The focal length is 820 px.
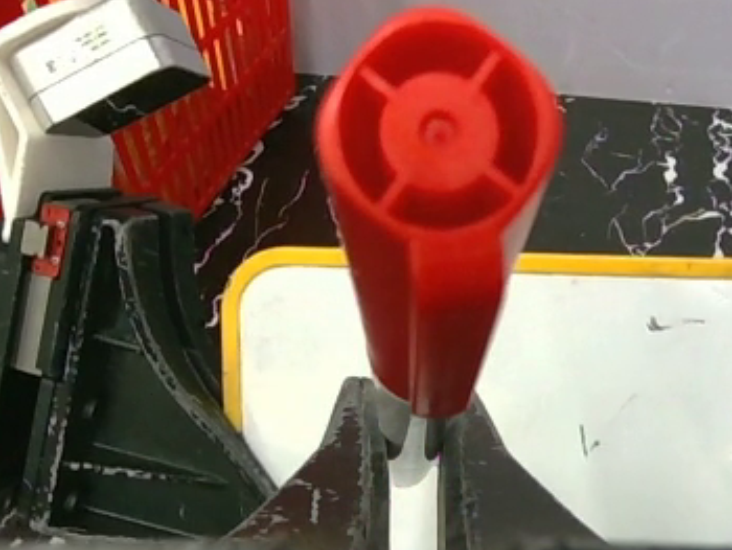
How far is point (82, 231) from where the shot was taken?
23.3 cm

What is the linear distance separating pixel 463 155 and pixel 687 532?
9.15 inches

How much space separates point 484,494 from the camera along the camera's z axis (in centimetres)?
9.4

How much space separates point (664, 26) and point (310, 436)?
44.6 centimetres

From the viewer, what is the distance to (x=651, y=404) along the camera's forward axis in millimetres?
246

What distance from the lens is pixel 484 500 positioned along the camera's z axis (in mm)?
91

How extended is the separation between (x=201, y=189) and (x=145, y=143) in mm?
85

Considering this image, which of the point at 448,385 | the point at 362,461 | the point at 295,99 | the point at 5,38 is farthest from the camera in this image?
the point at 295,99

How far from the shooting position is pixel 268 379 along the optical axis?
26.6 cm

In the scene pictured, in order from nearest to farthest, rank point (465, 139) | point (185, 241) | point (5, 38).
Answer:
point (465, 139)
point (5, 38)
point (185, 241)

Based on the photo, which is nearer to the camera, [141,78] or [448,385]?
[448,385]

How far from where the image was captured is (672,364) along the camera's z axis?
24.5cm

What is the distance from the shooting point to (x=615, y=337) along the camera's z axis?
0.819ft

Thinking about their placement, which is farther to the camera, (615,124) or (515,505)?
(615,124)

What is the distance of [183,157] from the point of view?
528mm

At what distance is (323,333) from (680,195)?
34.9 cm

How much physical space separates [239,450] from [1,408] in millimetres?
68

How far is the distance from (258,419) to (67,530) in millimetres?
65

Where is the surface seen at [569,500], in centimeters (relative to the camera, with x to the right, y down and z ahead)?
(6.4, 7.1, 25.1)

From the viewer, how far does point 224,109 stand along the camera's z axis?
1.865 feet

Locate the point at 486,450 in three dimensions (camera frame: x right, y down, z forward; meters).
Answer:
(0.016, 0.024, 0.110)

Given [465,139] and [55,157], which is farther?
[55,157]

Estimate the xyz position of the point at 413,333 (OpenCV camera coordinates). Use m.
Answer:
(0.004, 0.005, 0.065)
